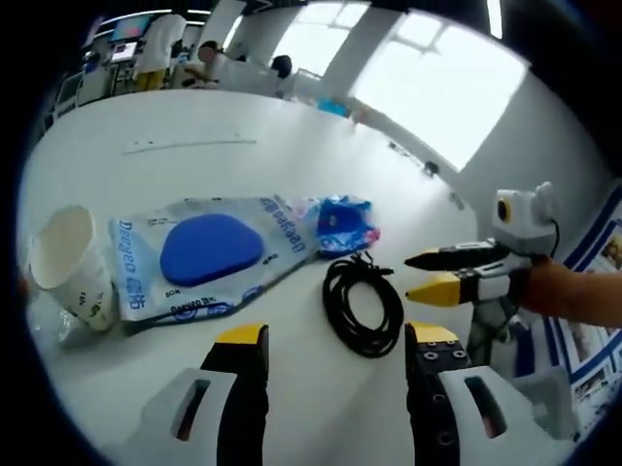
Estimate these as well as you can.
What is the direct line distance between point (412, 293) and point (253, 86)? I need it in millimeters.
1642 mm
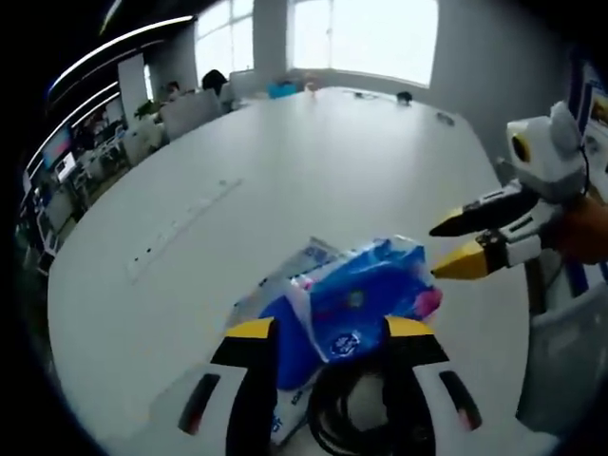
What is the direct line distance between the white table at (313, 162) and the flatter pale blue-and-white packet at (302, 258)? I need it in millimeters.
256 mm
